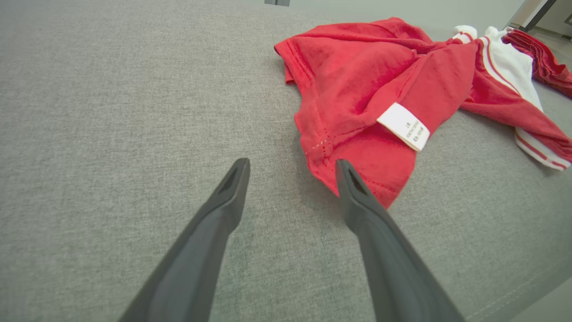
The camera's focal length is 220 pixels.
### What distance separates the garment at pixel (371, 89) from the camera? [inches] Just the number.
6.5

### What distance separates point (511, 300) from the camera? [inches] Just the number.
5.7

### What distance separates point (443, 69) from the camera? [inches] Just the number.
7.7

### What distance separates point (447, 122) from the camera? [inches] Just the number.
8.5

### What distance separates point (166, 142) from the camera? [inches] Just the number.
5.7

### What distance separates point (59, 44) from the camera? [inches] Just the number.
7.4

